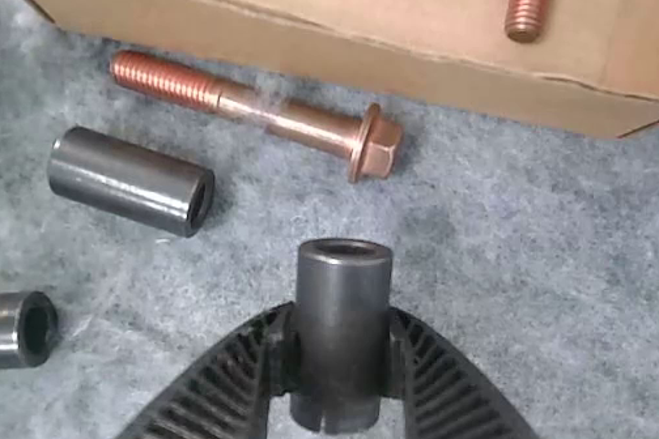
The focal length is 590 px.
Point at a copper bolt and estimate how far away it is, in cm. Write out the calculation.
Pixel: (260, 110)
Edges: (162, 58), (395, 156)
Size in pixels = √((395 - 162)² + (156 - 58)²) = 253 px
Physical size ≈ 6.5 cm
Depth = focal length · physical size / size in pixels = 590 · 6.5 / 253 = 15.2 cm
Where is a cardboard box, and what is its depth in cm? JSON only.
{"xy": [339, 32], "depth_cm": 11.9}
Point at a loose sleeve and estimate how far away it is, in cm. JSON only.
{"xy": [132, 179], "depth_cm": 13.8}
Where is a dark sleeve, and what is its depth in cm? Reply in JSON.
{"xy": [340, 307], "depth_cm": 11.0}
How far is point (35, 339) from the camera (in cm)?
13.8
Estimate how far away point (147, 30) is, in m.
0.139
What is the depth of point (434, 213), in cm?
15.5
